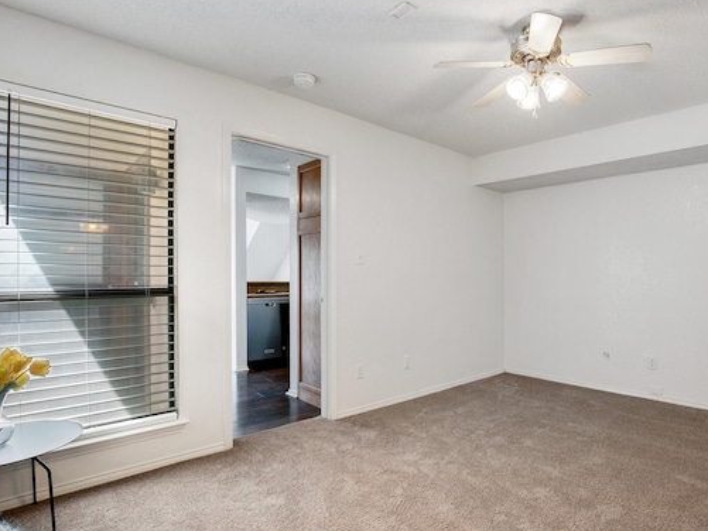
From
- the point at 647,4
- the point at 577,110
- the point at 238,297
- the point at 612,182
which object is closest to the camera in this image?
the point at 647,4

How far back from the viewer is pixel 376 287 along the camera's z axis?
387 cm

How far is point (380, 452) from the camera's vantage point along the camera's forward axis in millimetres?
2900

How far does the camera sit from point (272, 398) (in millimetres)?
4306

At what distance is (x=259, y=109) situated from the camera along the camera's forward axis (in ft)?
10.5

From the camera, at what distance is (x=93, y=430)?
2561 mm

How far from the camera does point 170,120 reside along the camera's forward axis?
2.82 metres

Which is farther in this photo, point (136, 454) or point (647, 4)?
point (136, 454)

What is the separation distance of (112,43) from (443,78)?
6.59ft

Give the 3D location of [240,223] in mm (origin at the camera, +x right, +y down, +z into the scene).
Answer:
(-1422, -535, 5655)

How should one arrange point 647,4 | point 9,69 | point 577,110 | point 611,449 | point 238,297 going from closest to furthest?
point 647,4, point 9,69, point 611,449, point 577,110, point 238,297

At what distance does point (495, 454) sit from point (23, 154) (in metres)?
3.27

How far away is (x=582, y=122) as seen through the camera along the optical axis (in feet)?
11.7

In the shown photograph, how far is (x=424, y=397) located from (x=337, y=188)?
2165mm

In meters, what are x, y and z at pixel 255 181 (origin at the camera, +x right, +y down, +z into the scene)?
(-1.26, -1.10, 5.73)

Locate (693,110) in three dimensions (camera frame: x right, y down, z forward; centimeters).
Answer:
(267, -122, 315)

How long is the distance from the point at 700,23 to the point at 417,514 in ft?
9.68

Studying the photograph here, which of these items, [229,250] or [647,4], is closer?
[647,4]

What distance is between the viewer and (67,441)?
2.09 metres

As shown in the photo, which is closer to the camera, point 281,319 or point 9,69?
point 9,69

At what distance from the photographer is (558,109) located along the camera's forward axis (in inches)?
131

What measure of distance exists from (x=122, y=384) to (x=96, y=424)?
0.24 meters

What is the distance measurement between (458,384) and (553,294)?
1488 millimetres
